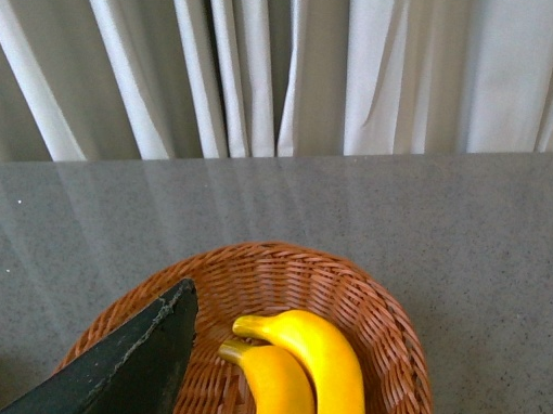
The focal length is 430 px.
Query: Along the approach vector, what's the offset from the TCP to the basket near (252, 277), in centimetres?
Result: 21.4 cm.
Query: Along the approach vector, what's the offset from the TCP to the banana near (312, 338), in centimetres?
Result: 14.6 cm.
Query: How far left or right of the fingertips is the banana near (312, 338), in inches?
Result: 1.1 in to the left.
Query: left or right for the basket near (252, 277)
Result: Left.
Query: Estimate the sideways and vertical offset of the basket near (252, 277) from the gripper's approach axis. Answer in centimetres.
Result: 8.6 cm to the left, then 18.0 cm down.
